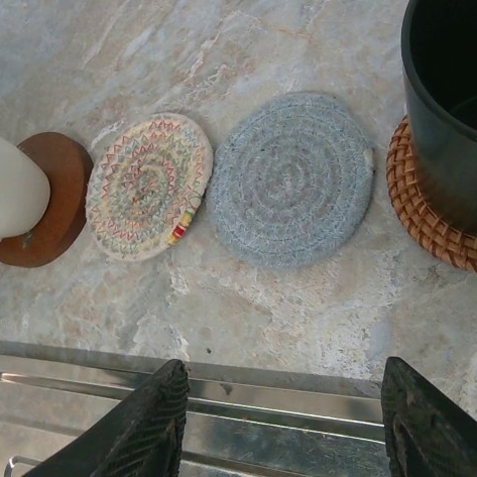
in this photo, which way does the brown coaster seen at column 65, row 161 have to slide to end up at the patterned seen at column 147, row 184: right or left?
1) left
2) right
2)
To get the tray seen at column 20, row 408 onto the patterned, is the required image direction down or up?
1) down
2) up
2)
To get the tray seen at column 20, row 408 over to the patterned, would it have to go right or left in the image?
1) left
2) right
2)
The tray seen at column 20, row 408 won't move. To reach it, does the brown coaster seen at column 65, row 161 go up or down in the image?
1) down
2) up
1)
